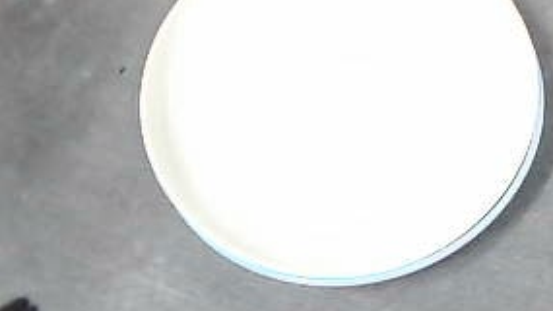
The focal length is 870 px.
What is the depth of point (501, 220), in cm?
42.4
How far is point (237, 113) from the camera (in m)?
0.471
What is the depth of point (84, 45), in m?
0.518
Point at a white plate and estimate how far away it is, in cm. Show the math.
Pixel: (340, 86)
Edges: (151, 166), (528, 40)
Size in the image = sqrt((528 - 151)^2 + (166 - 40)^2) = 397 px
Actual size: about 20.2 cm
Distance = focal length * actual size / size in the image = 870 * 20.2 / 397 = 44.3 cm
